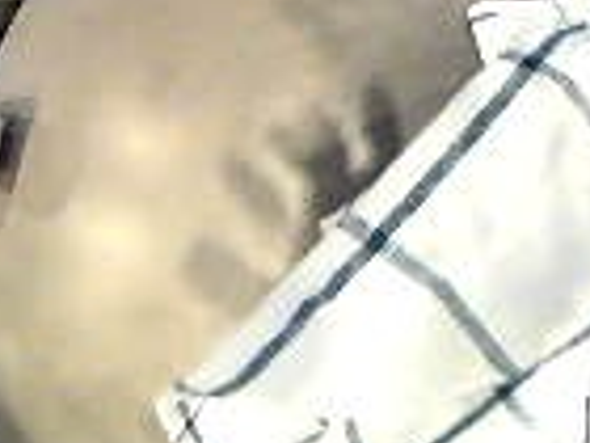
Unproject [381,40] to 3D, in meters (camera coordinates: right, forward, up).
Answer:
(0.049, 0.154, 0.098)

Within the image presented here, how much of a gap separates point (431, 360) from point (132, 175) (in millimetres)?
190

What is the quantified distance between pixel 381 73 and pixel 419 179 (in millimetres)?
114

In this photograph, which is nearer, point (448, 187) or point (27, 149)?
point (448, 187)

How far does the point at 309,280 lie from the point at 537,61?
74 mm

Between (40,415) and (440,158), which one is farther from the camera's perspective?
(40,415)

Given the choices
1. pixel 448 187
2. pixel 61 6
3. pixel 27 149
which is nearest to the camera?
pixel 448 187

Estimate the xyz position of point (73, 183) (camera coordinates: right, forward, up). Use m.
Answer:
(-0.164, 0.202, 0.024)

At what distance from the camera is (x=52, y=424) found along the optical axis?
7.18 inches

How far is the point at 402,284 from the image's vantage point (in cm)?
6.7

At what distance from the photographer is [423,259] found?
0.065m

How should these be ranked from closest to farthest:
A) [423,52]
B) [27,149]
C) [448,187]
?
[448,187], [423,52], [27,149]

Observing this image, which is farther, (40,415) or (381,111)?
(40,415)

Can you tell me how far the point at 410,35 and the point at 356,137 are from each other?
0.067 meters

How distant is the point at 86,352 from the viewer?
0.591 ft

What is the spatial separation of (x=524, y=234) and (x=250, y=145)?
0.138 m

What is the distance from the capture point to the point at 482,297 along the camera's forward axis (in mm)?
64

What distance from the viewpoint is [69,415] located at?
0.586ft

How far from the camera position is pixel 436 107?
5.61 inches

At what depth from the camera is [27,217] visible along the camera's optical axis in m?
0.215

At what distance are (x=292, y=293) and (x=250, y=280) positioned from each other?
9.5cm

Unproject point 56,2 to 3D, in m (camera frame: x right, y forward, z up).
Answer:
(-0.289, 0.261, 0.256)

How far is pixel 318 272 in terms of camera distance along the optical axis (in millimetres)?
66
